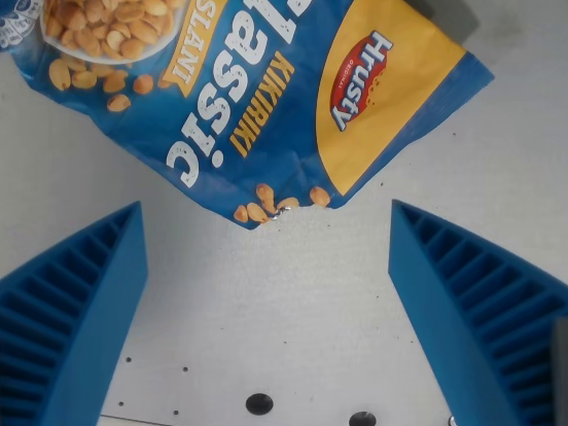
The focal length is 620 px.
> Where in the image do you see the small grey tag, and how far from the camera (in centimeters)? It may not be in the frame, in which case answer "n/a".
n/a
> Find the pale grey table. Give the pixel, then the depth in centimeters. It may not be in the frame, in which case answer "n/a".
(278, 308), 37.8 cm
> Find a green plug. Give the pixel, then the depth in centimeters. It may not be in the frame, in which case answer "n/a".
n/a
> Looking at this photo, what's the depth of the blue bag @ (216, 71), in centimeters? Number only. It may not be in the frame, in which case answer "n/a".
30.2
